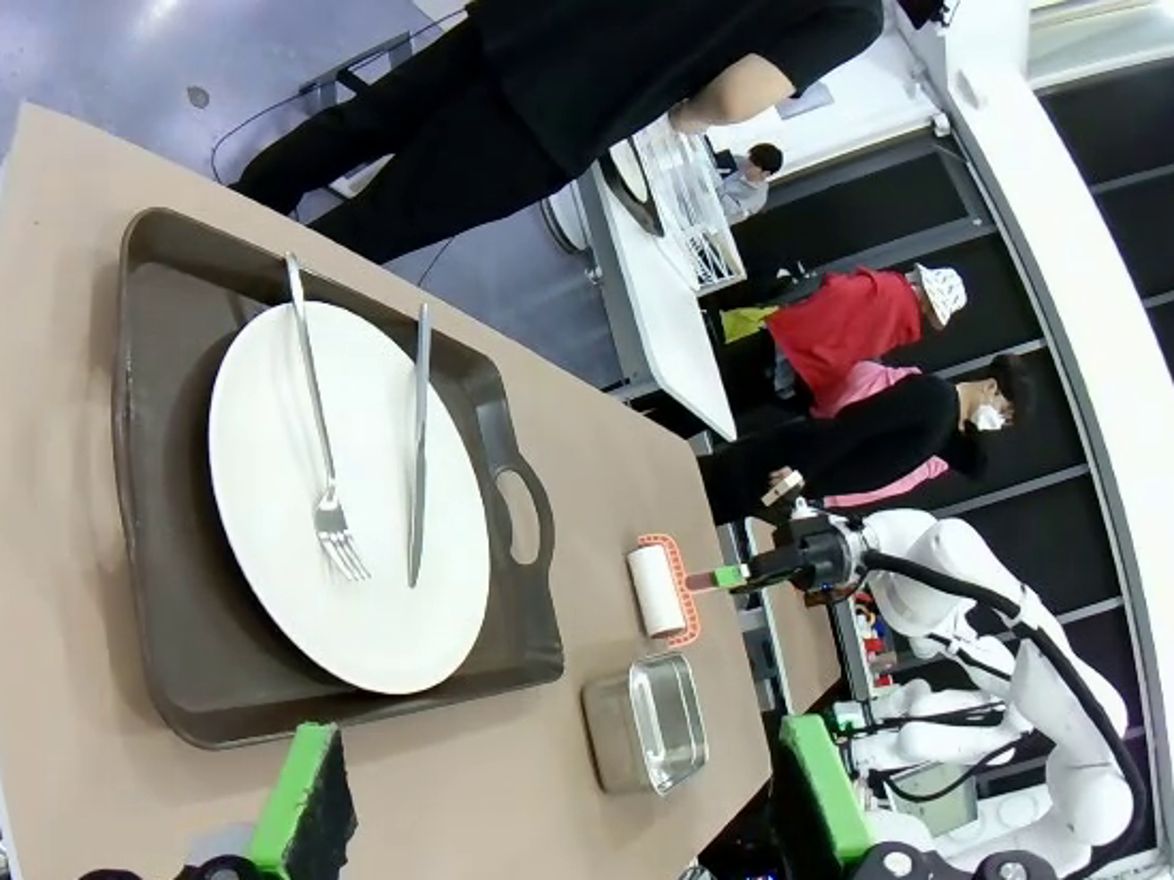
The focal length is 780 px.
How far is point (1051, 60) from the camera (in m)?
3.24
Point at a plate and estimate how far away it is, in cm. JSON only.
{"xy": [276, 513], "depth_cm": 41.2}
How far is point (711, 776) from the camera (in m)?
0.96
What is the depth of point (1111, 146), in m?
3.26
